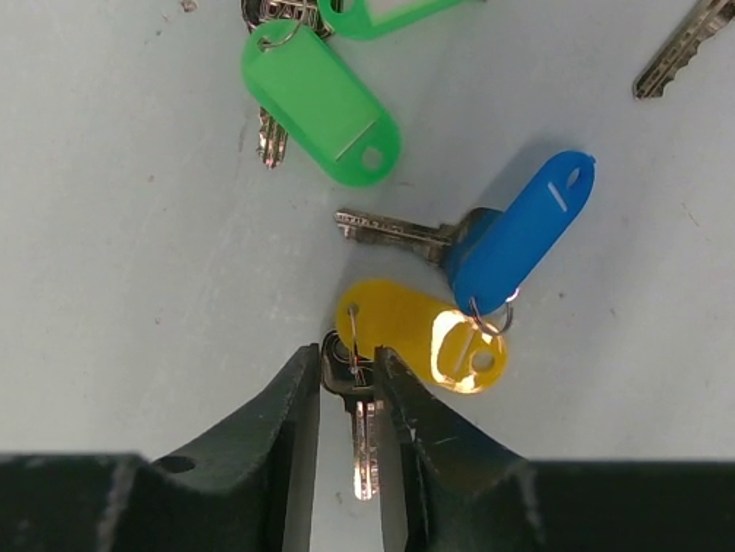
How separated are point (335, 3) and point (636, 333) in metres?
0.117

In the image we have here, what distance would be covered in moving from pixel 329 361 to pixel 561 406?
6.7 cm

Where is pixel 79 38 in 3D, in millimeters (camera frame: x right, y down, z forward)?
(-78, -65, 154)

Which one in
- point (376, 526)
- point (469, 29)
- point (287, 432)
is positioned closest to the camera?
point (287, 432)

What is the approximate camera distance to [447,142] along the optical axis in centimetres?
15.2

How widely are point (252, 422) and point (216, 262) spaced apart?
77 mm

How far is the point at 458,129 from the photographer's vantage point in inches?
5.96

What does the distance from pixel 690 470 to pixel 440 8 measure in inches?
5.27

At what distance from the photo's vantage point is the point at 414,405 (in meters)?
0.102

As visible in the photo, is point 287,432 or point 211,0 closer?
point 287,432

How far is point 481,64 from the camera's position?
14.8cm

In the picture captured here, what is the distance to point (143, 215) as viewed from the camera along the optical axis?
161mm

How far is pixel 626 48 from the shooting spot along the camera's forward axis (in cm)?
14.6

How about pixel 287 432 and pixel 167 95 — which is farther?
pixel 167 95

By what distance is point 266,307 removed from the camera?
6.40 inches

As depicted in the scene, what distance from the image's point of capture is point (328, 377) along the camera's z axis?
0.163 m

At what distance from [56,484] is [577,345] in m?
0.147

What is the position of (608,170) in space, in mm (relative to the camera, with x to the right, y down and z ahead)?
(63, -27, 151)

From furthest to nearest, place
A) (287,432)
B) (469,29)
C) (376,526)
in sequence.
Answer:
(376,526)
(469,29)
(287,432)

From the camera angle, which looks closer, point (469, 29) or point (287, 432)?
point (287, 432)

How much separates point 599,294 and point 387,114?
2.93 inches

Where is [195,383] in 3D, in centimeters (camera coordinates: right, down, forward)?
(-5.2, 3.2, 16.8)

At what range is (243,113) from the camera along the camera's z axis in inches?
6.07
